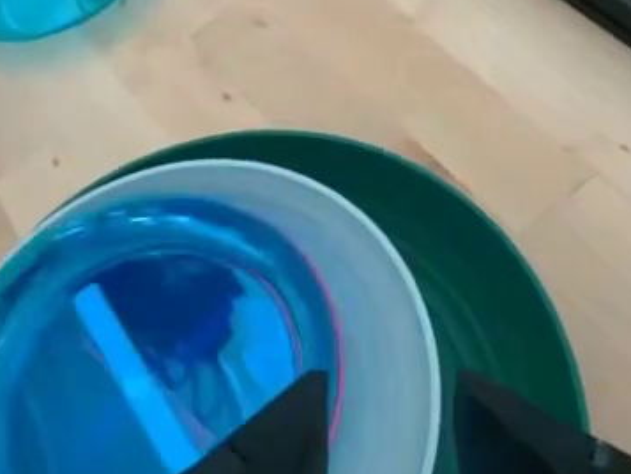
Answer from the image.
gripper lateral delta to the green plate near x=501, y=340	47 millimetres right.
forward fingertip travel left to the green plate near x=501, y=340	86 millimetres.
